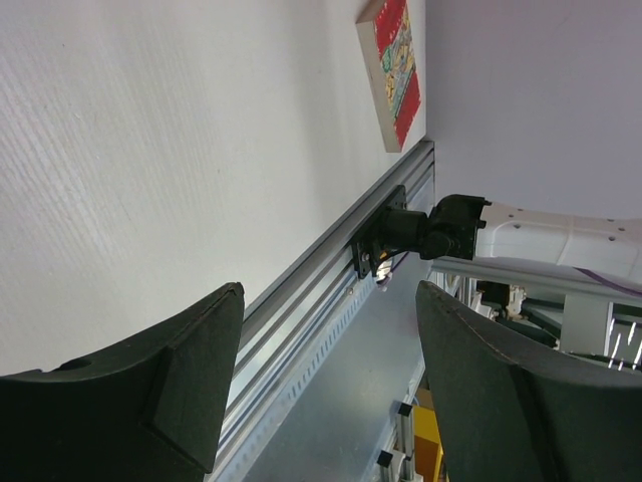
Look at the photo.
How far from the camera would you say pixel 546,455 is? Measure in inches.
roughly 2.5 inches
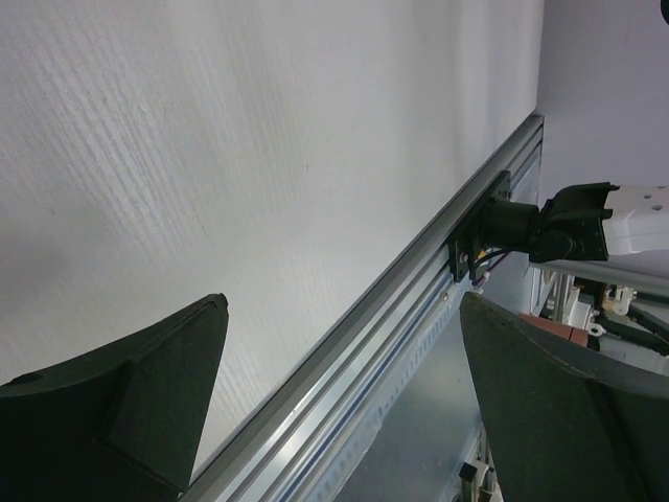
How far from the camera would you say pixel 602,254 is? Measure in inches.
roughly 17.2 inches
